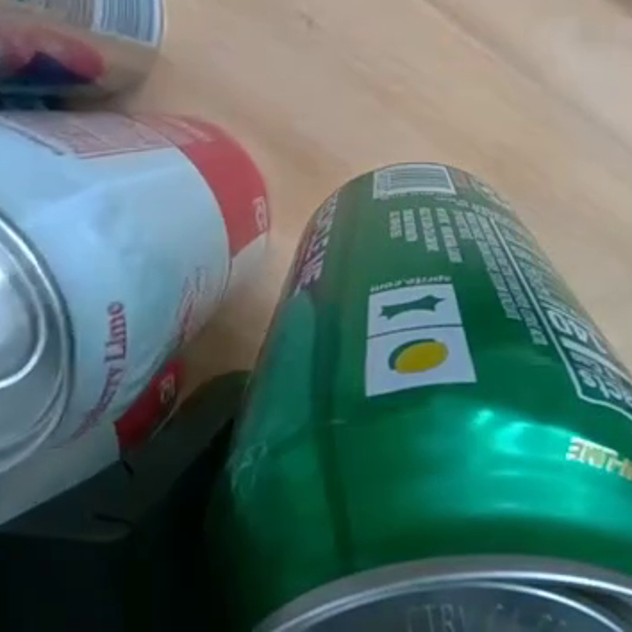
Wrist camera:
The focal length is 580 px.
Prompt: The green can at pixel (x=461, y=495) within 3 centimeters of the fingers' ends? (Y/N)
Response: N.

